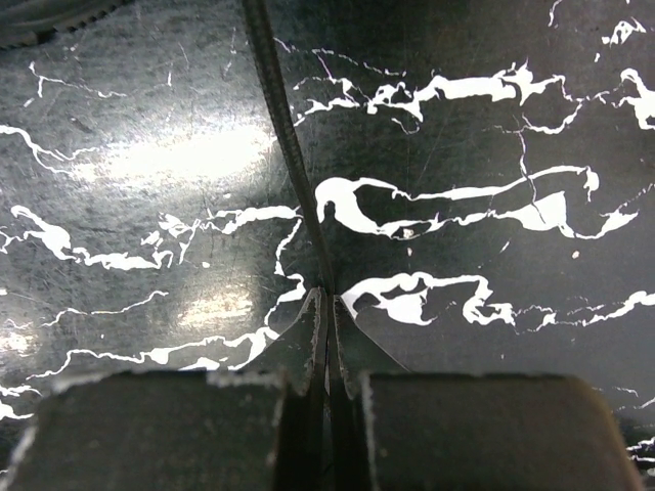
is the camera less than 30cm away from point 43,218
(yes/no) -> yes
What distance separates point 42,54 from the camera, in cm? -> 12.0cm
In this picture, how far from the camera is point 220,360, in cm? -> 15.8cm
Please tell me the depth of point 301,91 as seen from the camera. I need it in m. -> 0.128m
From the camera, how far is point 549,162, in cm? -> 14.2cm
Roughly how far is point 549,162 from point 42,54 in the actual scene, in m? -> 0.169m
